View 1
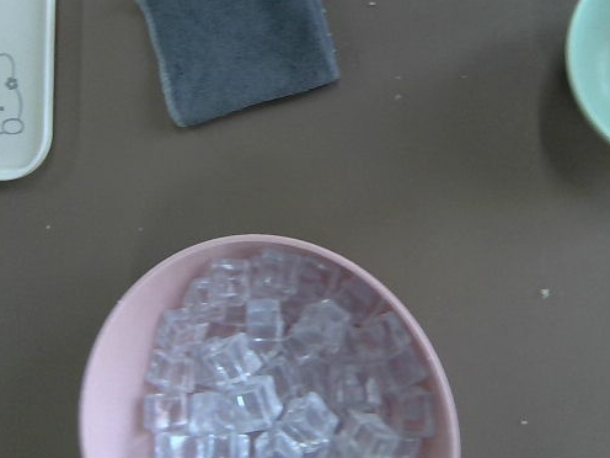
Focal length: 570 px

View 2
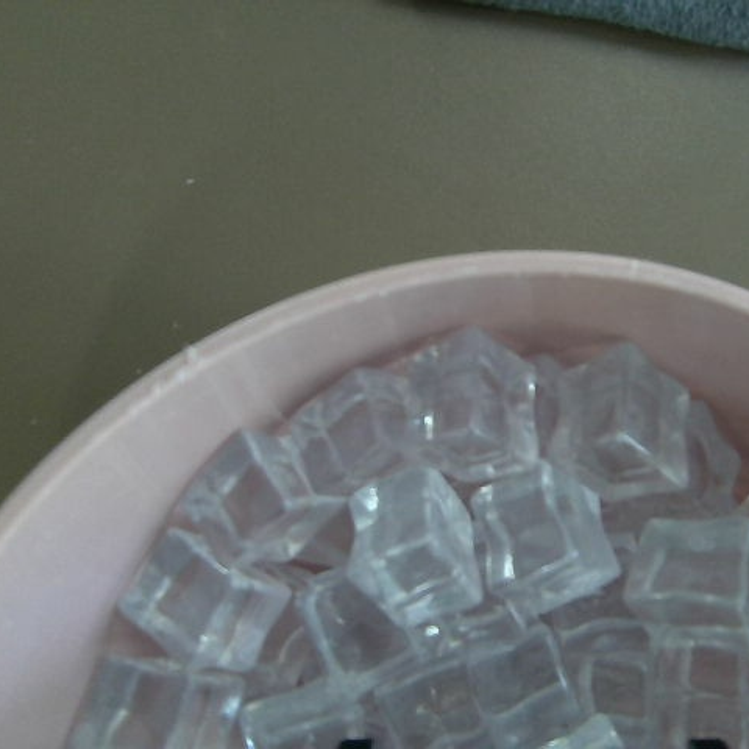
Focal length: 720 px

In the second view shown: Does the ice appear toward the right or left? left
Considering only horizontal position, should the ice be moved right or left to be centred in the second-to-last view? right
